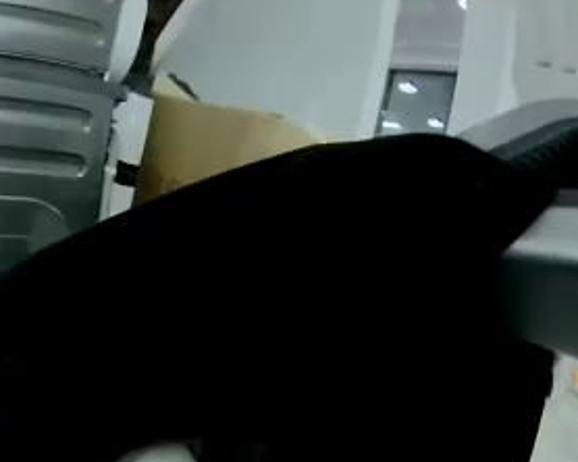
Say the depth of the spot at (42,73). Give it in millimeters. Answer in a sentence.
The camera sees the spot at (42,73) at a depth of 457 millimeters.

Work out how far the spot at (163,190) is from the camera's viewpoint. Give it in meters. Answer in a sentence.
The camera is separated from the spot at (163,190) by 0.768 meters.

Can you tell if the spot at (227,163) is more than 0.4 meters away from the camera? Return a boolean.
true

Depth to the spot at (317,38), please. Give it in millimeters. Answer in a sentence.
From the lens, the spot at (317,38) is about 1267 millimeters away.

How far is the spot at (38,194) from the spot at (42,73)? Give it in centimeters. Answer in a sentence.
distance from the spot at (38,194) to the spot at (42,73) is roughly 24.0 centimeters

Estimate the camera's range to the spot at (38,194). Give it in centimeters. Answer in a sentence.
The spot at (38,194) is at a depth of 50.0 centimeters.

